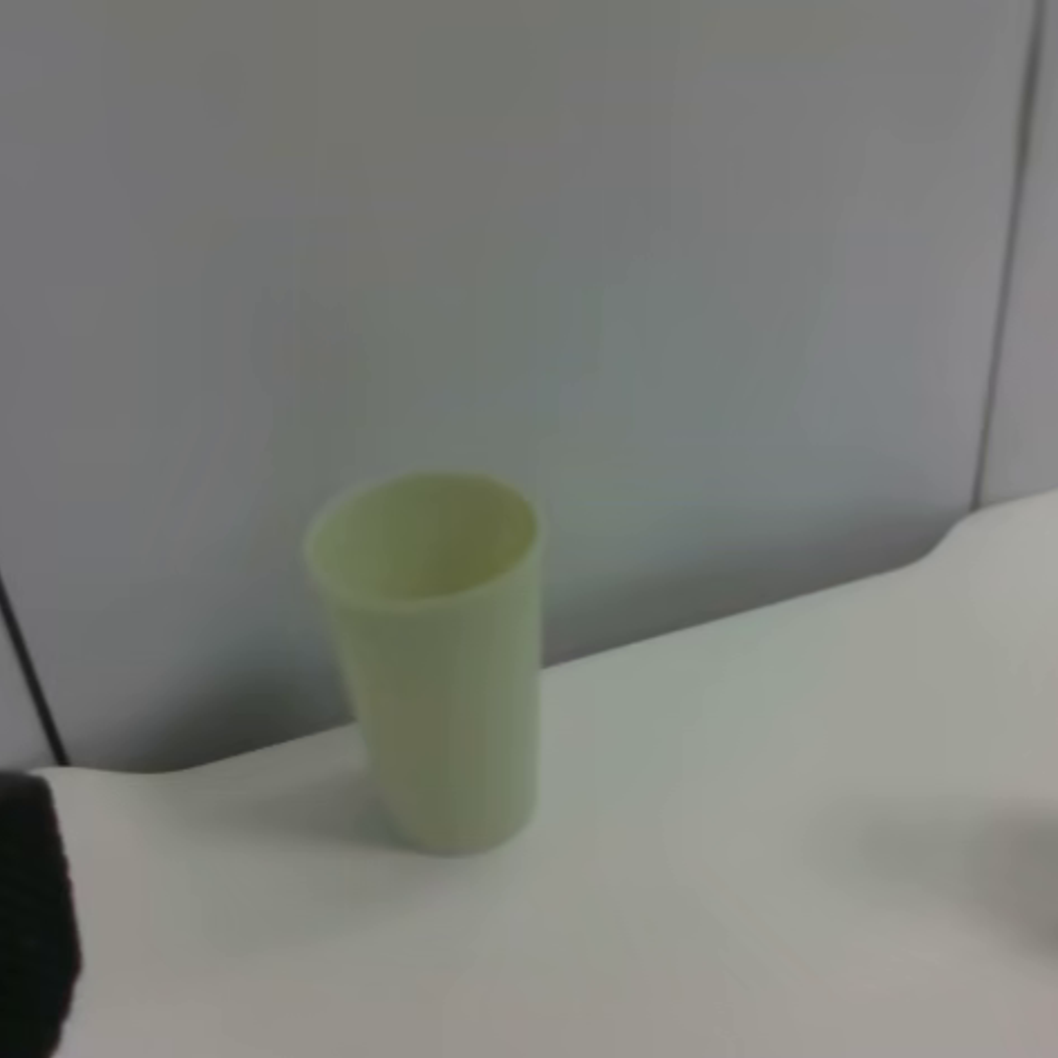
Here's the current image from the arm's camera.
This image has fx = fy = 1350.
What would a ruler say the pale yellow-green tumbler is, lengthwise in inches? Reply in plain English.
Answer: It's about 5.1 inches long.
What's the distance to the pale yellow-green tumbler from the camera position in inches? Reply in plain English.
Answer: 18.2 inches or so.
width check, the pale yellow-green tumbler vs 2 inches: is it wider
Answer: Yes.
